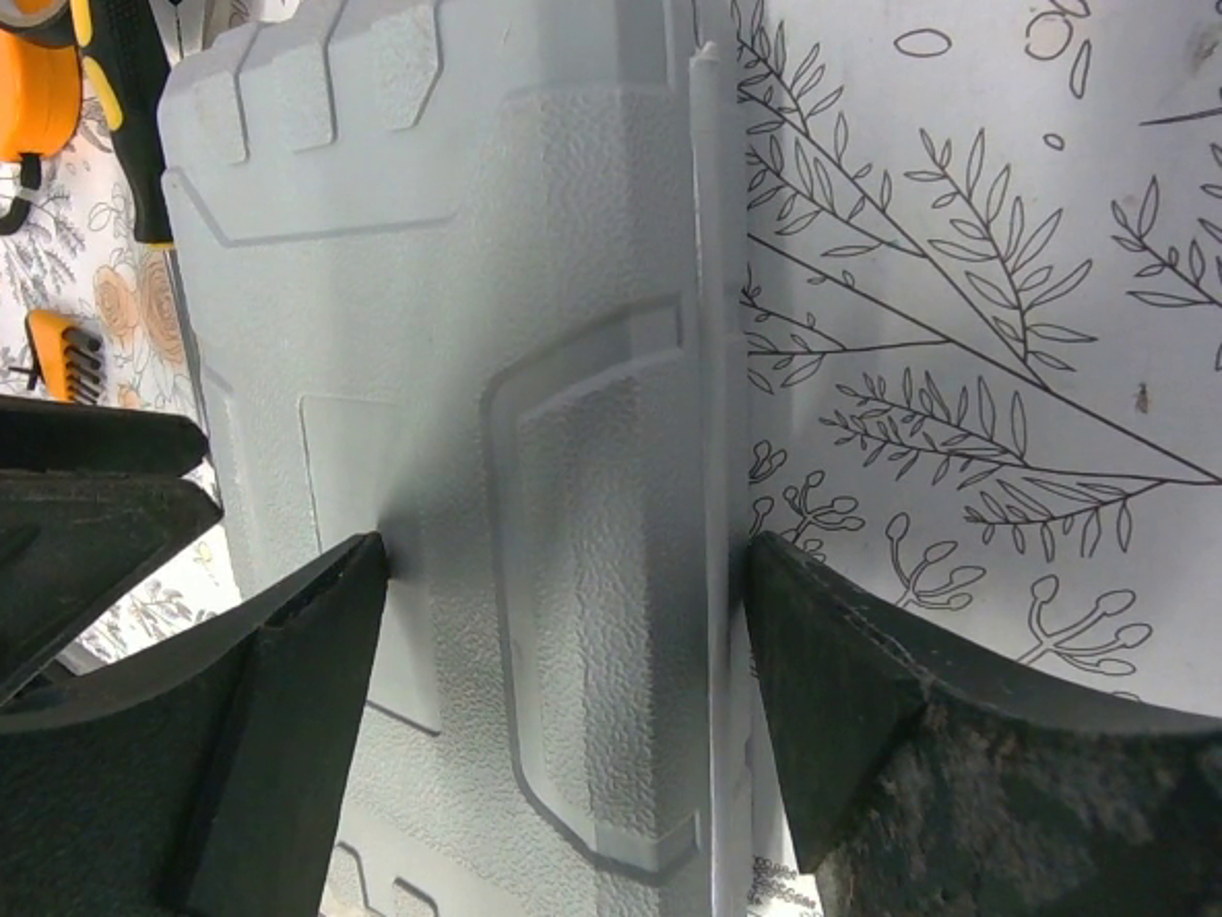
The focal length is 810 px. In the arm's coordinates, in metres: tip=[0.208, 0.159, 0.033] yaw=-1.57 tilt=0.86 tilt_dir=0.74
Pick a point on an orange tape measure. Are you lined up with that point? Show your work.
Orange tape measure: at (15, 60)
Going straight down, the gripper lands at: (565, 552)
Error right in the picture: about -0.229 m
Error up in the picture: about 0.110 m
Picture right, in the arm's axes = (cos(yaw), sin(yaw)) = (cos(-1.57), sin(-1.57)) = (0.001, -1.000)
Picture up, in the arm's axes = (-sin(yaw), cos(yaw)) = (1.000, 0.001)
Move = error right * picture right + error up * picture up = -0.229 * (0.001, -1.000) + 0.110 * (1.000, 0.001) = (0.110, 0.229) m
Target = tip + move = (0.208, 0.159) + (0.110, 0.229) = (0.318, 0.388) m
Length of the move = sqrt(0.110^2 + 0.229^2) = 0.254 m
Lined up (within 0.02 m)? 0.254 >= 0.02, so no
